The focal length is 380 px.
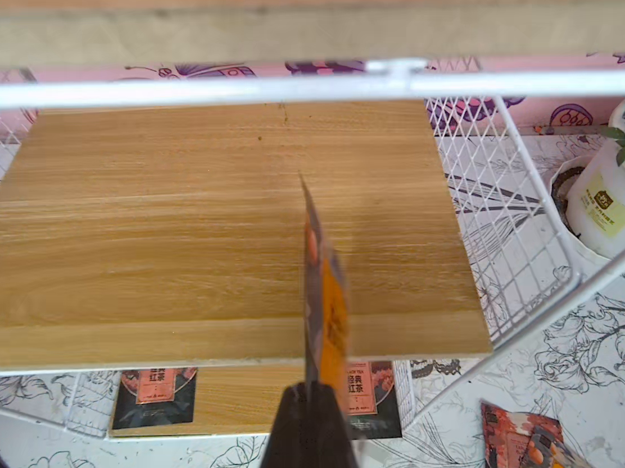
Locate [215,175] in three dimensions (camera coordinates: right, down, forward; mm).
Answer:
(-62, -36, 240)

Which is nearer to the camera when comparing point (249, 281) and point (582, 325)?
point (249, 281)

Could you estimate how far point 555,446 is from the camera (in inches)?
15.30

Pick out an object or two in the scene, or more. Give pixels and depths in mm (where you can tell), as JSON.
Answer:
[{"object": "bottom board", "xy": [243, 400], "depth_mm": 404}, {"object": "orange-labelled tea bag", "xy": [325, 294]}]

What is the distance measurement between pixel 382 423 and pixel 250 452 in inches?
5.21

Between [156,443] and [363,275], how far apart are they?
1.055 ft

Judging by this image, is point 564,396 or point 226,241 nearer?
point 226,241

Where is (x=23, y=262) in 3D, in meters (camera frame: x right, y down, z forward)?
(-0.165, 0.014, 0.216)

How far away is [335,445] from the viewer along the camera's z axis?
78 mm

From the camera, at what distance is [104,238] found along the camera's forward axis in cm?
22.1

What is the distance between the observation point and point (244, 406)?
40.1cm

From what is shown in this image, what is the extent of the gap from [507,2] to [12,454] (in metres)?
0.529

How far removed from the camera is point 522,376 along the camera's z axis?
1.390ft

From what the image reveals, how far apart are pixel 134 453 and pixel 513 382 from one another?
395mm

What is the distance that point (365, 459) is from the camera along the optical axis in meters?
0.391

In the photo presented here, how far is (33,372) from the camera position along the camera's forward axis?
0.195 meters

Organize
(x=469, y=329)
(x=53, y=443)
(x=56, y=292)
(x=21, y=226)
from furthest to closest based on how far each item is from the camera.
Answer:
(x=53, y=443) → (x=21, y=226) → (x=56, y=292) → (x=469, y=329)

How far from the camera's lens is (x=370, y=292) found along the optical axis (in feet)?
0.646
